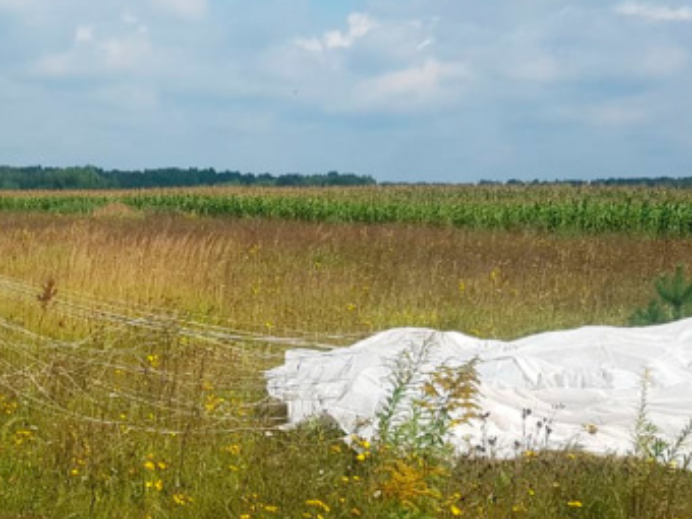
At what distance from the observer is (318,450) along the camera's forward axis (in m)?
6.44

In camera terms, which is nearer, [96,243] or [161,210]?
[96,243]

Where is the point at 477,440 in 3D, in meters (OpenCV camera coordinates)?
(0.91, 1.29, 6.88)

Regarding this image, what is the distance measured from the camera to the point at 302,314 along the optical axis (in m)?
11.6

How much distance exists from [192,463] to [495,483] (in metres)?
1.85

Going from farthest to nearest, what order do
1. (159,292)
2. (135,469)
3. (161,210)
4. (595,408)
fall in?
(161,210), (159,292), (595,408), (135,469)

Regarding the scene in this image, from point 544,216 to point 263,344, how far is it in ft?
67.1

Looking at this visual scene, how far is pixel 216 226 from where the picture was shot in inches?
988

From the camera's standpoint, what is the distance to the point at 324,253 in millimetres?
18302

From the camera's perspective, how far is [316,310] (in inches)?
469

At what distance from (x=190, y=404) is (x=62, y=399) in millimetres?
972

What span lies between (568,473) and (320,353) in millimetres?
3094

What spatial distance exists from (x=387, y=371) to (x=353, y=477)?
6.43 feet

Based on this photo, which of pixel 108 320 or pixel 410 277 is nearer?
pixel 108 320

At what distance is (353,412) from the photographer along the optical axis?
7.04 meters

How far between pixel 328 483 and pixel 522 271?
11.1m

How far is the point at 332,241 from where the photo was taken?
20.9 m

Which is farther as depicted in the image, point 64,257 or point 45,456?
point 64,257

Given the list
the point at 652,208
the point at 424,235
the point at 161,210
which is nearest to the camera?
the point at 424,235

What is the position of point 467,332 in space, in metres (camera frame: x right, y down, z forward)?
(1.39, 0.87, 11.46)

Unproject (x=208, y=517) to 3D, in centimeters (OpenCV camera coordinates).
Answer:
(-73, 138, 499)

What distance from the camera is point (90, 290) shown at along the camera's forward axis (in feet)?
37.5

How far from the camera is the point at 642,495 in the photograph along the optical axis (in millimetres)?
5729
